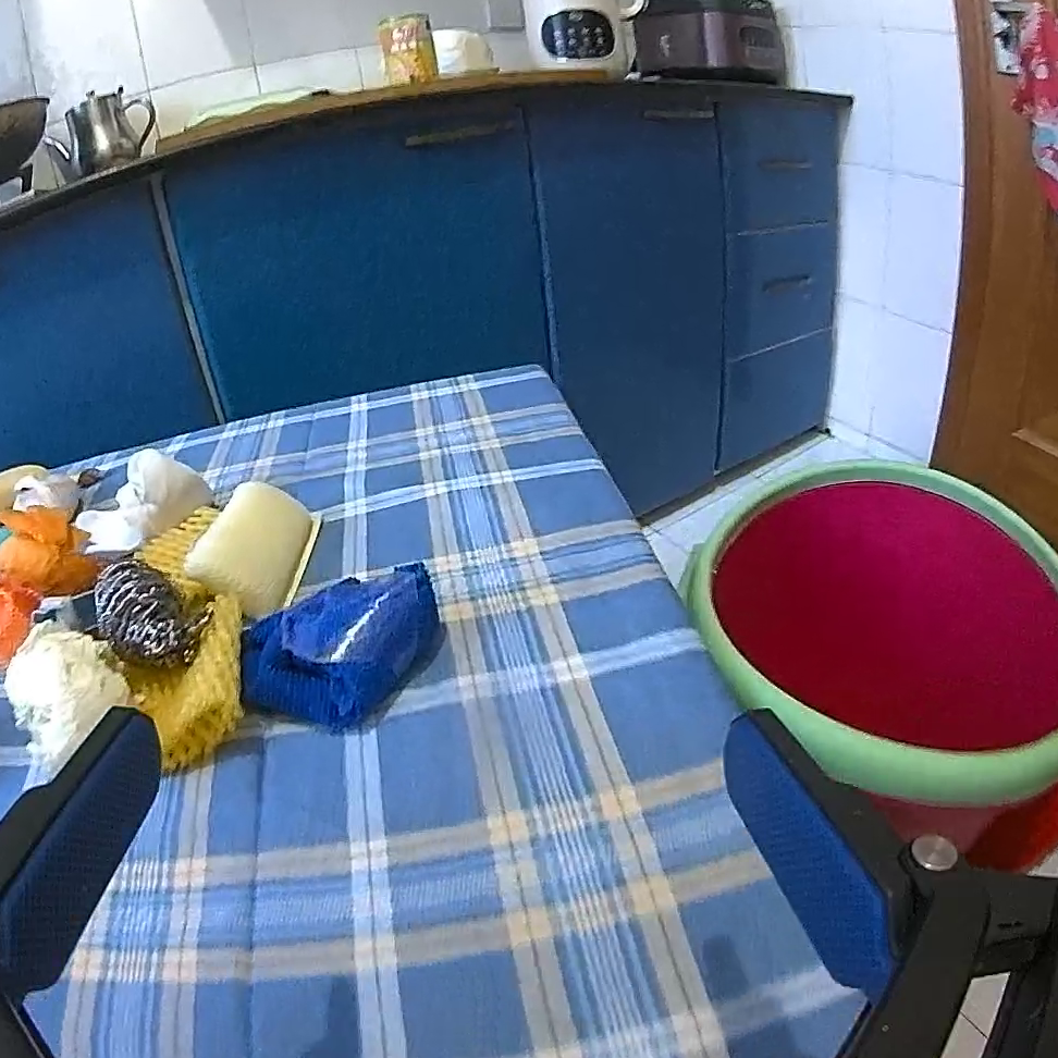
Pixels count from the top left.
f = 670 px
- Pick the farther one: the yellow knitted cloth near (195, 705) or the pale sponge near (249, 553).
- I think the pale sponge.
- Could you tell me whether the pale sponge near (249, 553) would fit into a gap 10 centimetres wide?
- yes
